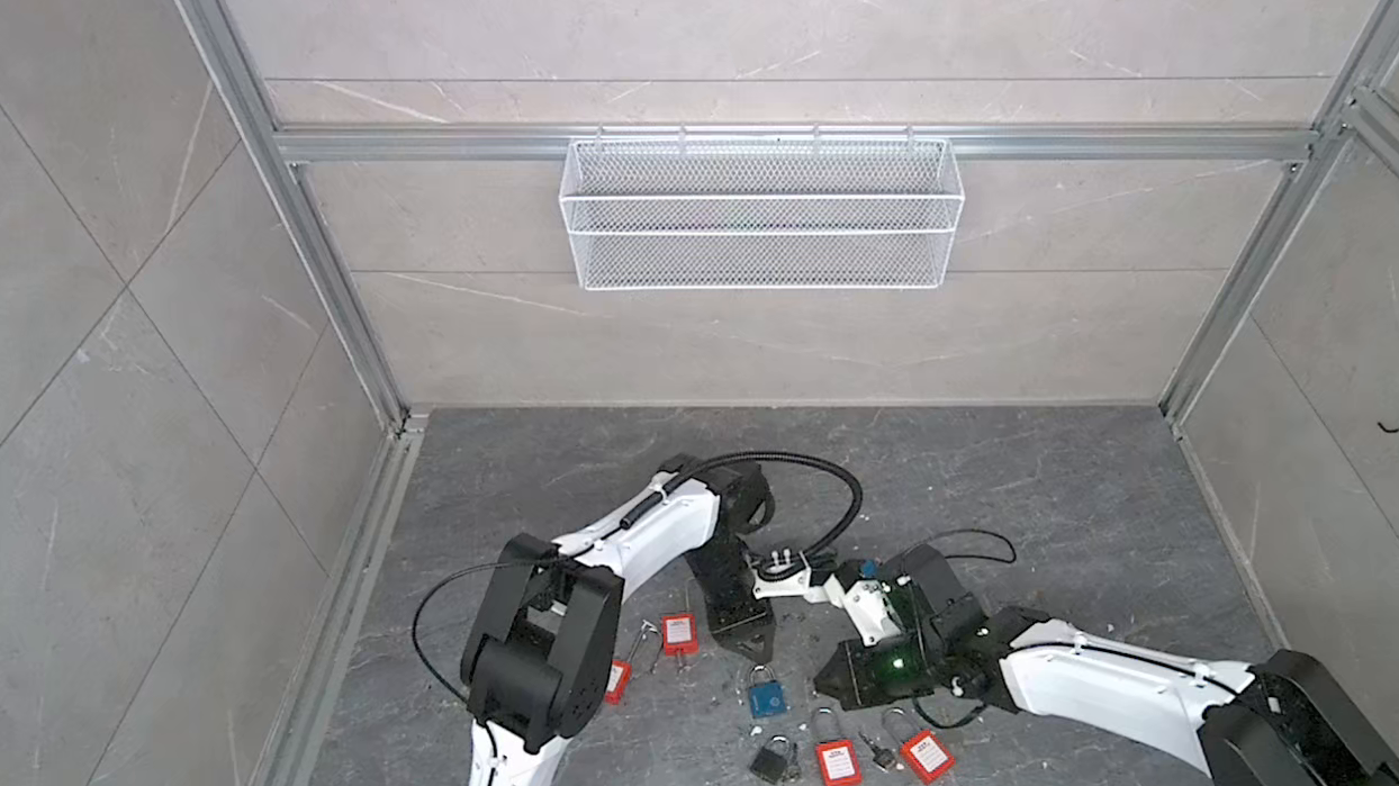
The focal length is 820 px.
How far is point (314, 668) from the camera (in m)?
1.020
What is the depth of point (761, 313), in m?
1.136
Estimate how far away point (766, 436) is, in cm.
120.9
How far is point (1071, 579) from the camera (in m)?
1.047
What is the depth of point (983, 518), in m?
1.112
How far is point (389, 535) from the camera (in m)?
1.094
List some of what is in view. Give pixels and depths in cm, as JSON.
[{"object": "small black padlock", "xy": [770, 761], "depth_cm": 89.2}, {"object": "blue padlock", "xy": [768, 697], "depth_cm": 93.0}]
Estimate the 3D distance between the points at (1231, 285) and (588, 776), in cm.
102.6
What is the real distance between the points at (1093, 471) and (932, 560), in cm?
54.8
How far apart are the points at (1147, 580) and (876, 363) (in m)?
0.471
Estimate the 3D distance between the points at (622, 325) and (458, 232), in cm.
24.6
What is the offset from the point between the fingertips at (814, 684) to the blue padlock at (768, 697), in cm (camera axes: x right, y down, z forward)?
-4.9, 2.6, 4.4
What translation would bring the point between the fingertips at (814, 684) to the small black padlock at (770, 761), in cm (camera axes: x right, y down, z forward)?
-4.7, 8.6, 0.6
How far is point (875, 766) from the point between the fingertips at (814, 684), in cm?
11.1
